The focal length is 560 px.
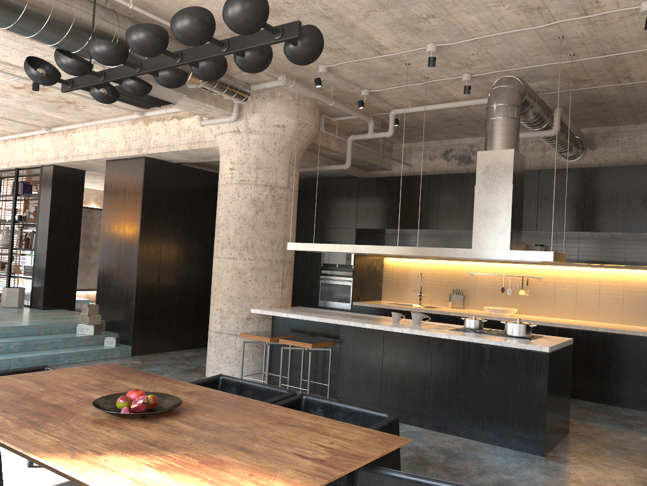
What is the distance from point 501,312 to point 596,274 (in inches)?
57.1

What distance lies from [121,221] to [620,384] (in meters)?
7.37

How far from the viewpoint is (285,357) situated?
274 inches

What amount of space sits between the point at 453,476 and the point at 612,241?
523 cm

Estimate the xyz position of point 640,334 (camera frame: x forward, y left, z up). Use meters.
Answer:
(6.90, -3.91, -1.12)

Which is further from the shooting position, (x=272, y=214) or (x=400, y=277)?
(x=400, y=277)

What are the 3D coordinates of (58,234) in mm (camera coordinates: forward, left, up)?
(10013, 4737, 152)

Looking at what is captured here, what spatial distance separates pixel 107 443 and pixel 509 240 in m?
4.19

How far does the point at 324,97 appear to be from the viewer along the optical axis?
687cm

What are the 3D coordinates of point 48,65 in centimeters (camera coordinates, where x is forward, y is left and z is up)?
(325, 159, 103)

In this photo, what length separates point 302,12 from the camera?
16.5 ft

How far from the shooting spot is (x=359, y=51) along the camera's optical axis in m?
5.87

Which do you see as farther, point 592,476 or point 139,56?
point 139,56

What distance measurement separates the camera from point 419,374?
5556mm

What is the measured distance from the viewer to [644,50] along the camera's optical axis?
211 inches

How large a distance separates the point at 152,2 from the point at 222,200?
110 inches

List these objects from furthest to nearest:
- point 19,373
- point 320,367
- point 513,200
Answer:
point 320,367 > point 513,200 > point 19,373

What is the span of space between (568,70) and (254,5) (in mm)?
4939

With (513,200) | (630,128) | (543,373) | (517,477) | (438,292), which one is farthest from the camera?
(438,292)

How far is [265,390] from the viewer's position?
3.69 metres

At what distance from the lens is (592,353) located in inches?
282

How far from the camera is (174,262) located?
9.02 m

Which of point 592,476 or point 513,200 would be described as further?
point 513,200
